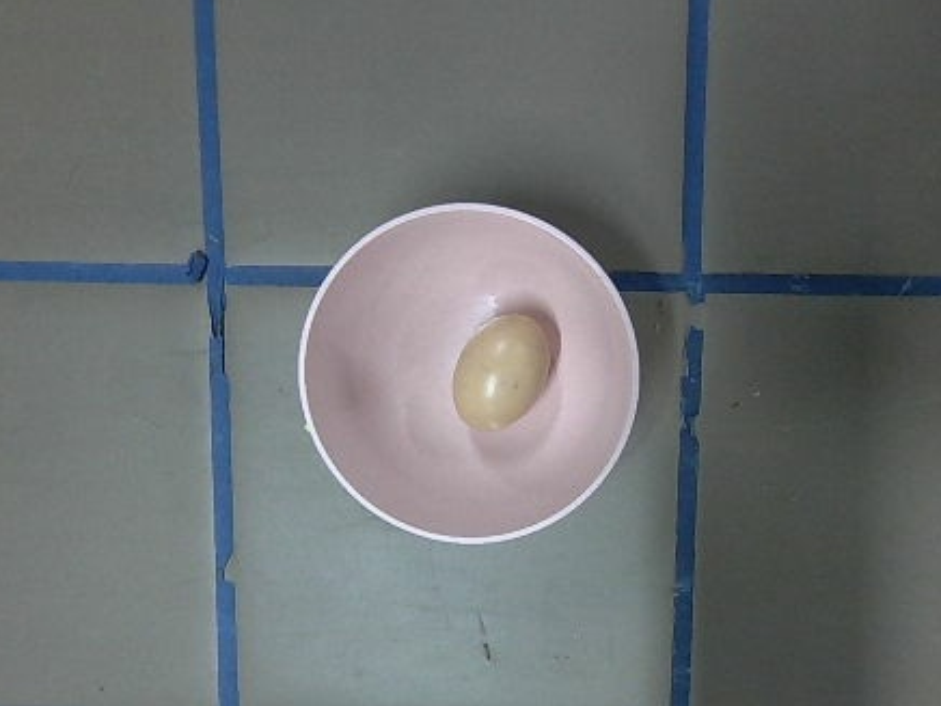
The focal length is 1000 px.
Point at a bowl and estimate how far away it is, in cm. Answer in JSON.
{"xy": [378, 435], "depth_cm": 48.0}
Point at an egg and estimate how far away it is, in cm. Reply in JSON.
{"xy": [499, 372], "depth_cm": 46.8}
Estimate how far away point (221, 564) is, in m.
0.52
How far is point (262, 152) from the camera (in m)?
0.49
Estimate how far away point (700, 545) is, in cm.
51.4
